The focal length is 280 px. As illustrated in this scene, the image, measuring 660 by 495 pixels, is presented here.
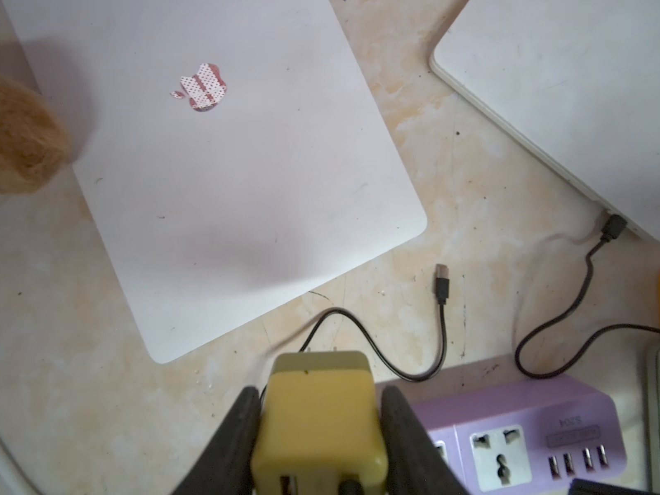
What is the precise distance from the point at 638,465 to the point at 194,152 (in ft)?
1.26

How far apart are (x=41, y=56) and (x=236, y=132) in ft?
0.48

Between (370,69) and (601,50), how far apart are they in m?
0.16

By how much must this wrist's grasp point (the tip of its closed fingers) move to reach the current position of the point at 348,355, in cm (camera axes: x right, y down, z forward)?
(1.2, -0.7, 2.3)

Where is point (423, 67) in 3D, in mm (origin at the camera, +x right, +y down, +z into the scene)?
(71, -128, 214)

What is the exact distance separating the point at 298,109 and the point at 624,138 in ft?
0.76

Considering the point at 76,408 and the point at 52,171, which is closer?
the point at 52,171

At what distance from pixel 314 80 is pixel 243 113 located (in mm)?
54

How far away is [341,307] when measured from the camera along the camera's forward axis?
0.678 feet

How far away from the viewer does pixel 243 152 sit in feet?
0.62

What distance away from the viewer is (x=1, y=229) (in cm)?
19.4

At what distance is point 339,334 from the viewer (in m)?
0.21

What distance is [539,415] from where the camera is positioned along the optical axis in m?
0.18

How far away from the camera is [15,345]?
0.19 metres

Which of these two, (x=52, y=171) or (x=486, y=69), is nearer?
(x=52, y=171)

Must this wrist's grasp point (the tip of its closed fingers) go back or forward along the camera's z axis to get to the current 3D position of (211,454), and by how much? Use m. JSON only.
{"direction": "back", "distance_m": 0.030}

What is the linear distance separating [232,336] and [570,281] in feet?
0.83

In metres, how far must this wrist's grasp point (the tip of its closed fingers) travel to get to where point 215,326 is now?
0.12

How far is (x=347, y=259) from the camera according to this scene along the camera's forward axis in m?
0.19

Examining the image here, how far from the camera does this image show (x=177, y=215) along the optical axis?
0.614 feet

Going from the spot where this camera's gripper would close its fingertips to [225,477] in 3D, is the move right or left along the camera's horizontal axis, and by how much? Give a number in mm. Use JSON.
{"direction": "left", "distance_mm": 19}

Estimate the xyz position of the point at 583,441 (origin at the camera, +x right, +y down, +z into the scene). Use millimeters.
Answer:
(159, 114, 182)

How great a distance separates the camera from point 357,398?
0.319ft

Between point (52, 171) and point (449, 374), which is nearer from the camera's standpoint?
point (52, 171)

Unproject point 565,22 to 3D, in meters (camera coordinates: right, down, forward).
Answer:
(0.169, -0.152, 0.207)
